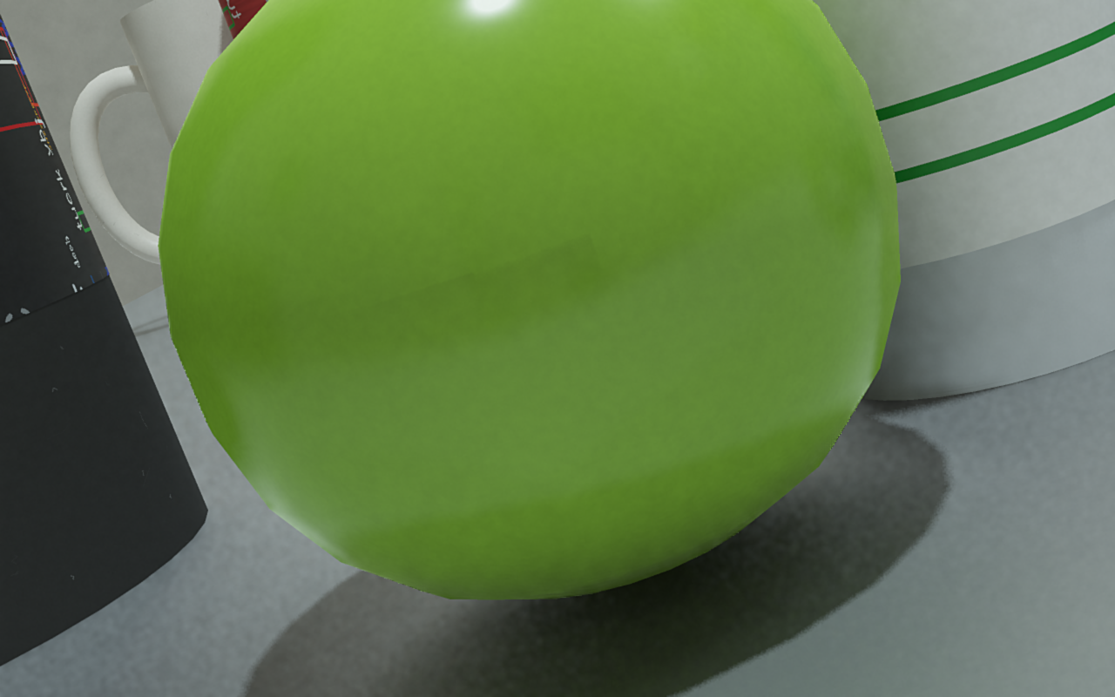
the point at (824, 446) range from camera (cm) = 13.1
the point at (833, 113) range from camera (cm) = 12.1
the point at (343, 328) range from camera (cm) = 11.3
